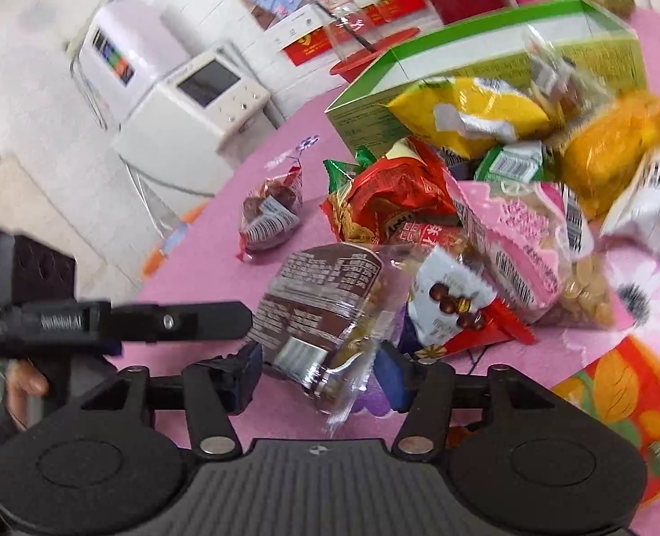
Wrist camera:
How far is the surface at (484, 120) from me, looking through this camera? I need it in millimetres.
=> 156mm.
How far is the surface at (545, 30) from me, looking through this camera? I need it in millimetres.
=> 261mm.
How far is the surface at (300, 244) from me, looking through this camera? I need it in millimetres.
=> 292mm.
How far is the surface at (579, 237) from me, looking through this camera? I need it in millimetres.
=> 107mm.
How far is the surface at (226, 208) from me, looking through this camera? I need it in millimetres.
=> 495mm.
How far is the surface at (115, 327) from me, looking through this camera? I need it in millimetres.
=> 124mm.
